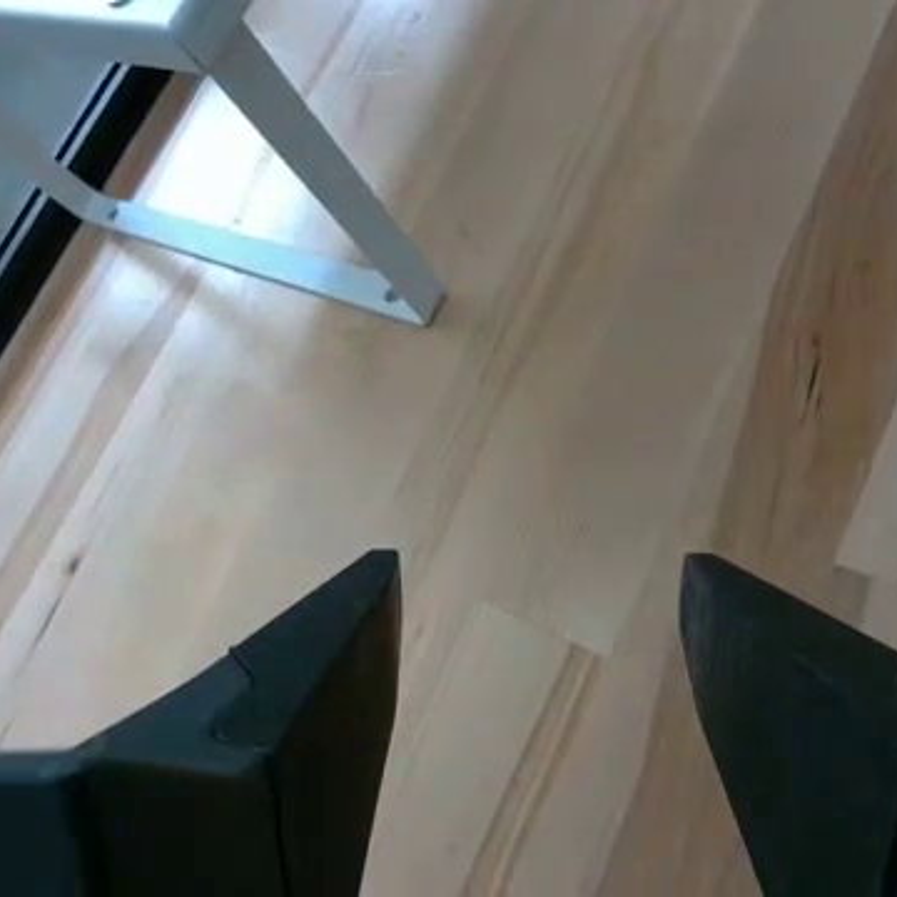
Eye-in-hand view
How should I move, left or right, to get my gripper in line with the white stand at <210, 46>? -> Left.
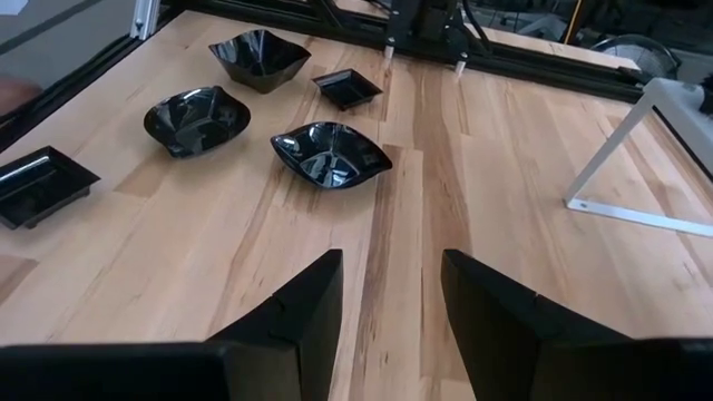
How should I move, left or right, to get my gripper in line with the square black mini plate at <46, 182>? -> Left.
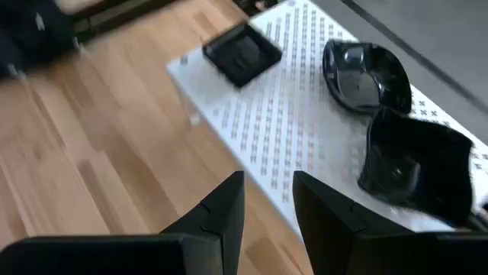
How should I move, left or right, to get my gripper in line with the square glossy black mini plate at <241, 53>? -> Left.
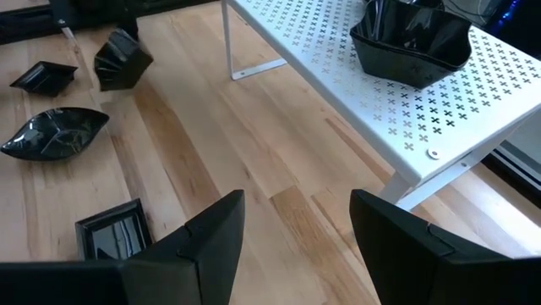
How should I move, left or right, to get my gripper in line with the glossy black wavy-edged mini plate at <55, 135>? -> Left.
